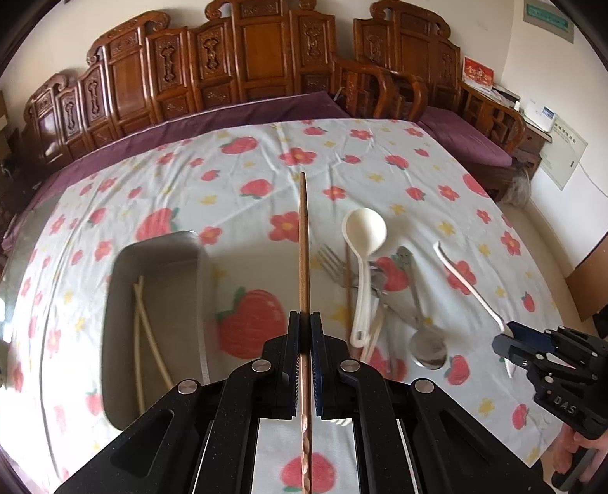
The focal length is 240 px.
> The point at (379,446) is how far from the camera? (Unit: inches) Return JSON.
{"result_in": 1.6}
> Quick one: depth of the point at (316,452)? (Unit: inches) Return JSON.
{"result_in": 6.1}
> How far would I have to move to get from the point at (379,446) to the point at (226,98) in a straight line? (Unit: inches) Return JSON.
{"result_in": 49.3}
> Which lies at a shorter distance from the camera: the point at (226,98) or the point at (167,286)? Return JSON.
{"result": "point at (167,286)"}
